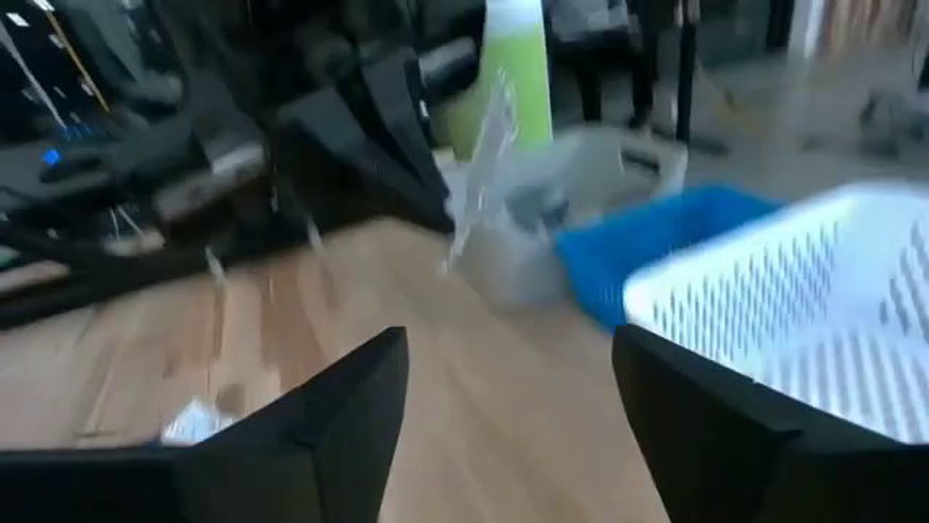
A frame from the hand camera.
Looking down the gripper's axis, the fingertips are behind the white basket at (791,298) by 15.9 cm.
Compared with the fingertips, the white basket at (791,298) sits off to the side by 18.1 cm to the right.
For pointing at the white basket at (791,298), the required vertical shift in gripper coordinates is down.
